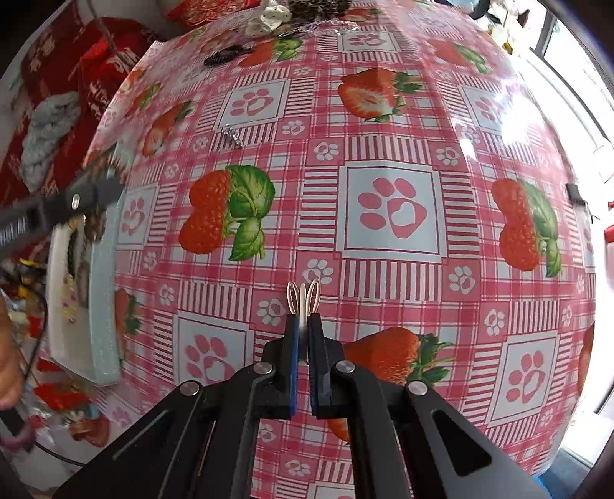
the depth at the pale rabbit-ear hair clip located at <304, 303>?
around 14.4 centimetres
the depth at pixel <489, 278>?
around 12.4 centimetres
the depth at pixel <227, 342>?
around 16.0 centimetres
